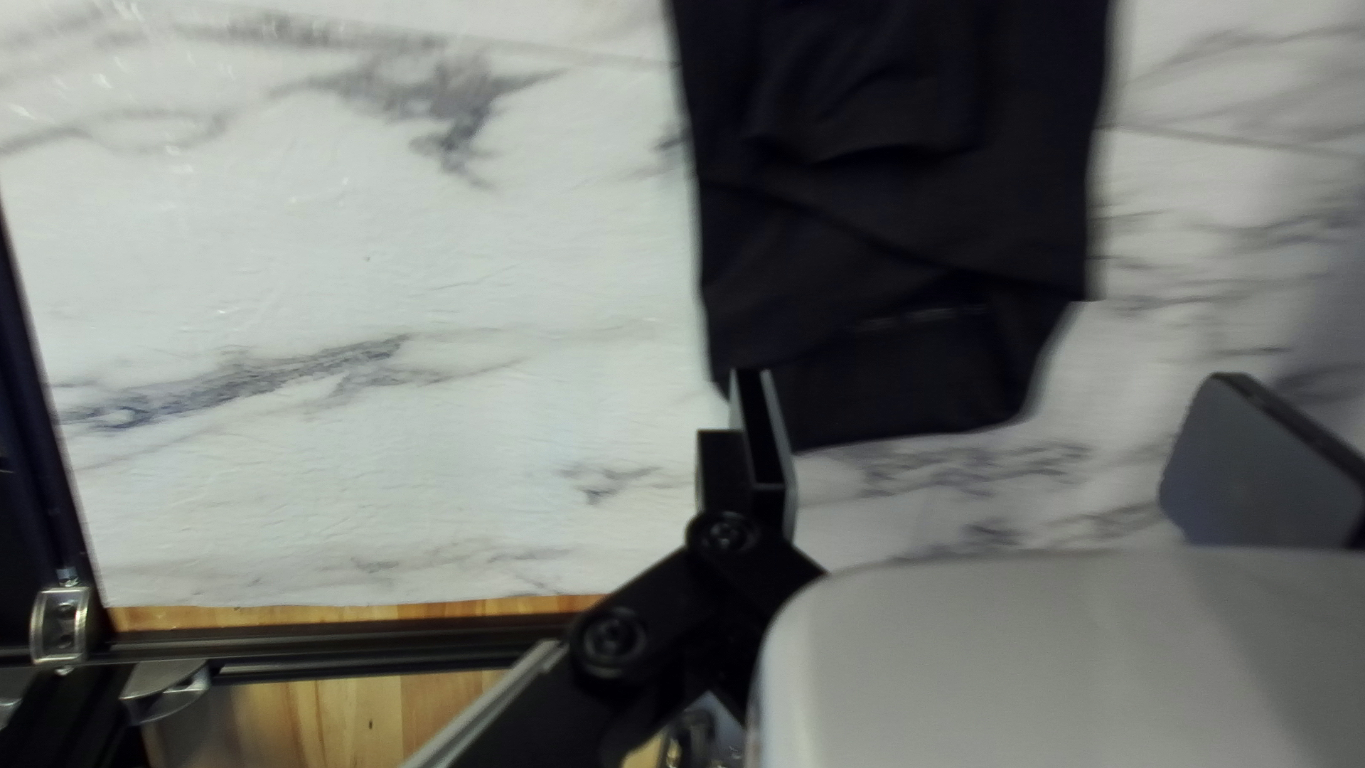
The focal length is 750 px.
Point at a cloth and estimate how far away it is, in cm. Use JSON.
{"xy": [893, 113], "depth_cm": 27.1}
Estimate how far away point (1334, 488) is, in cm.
11.3
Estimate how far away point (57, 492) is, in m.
0.328
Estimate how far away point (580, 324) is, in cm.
33.5
